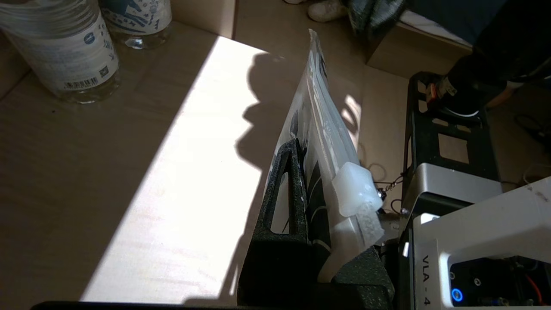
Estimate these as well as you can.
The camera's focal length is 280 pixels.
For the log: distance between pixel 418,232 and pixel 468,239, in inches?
about 3.8 inches
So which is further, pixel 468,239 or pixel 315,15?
pixel 315,15
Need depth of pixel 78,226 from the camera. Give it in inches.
about 8.7 inches
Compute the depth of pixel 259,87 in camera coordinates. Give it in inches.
about 12.9 inches
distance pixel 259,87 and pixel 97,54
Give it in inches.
about 6.4 inches
